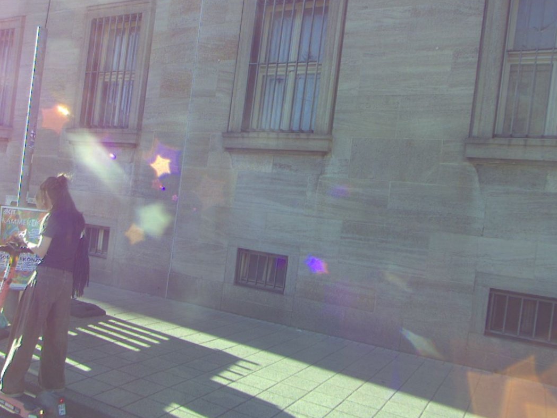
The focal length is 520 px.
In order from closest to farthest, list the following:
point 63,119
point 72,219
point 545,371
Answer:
point 72,219 → point 545,371 → point 63,119

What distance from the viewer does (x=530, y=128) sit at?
638cm

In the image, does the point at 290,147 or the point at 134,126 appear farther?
the point at 134,126

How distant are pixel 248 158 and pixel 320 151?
1.14m

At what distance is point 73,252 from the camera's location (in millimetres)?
3781

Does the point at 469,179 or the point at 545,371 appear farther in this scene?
the point at 469,179

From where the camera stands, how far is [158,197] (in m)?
8.41

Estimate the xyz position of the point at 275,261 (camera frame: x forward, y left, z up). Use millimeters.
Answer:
(7776, 68, -753)

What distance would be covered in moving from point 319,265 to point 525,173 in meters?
2.63

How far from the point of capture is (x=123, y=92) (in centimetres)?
890

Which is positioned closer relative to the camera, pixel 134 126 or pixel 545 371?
pixel 545 371

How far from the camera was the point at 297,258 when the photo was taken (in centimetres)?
735

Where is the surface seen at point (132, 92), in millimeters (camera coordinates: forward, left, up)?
(8861, 2521, 1925)

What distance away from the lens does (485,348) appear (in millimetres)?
6300

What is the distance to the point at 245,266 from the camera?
799 cm

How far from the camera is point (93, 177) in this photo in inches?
356

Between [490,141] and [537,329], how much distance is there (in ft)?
6.90

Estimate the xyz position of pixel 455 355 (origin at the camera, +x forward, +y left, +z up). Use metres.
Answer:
(6.42, -2.05, -1.66)

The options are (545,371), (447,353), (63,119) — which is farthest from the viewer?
(63,119)

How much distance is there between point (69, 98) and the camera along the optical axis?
9454mm

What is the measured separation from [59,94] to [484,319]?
26.2ft

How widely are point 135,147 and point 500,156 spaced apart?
5.45m

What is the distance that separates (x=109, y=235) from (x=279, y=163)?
345 cm
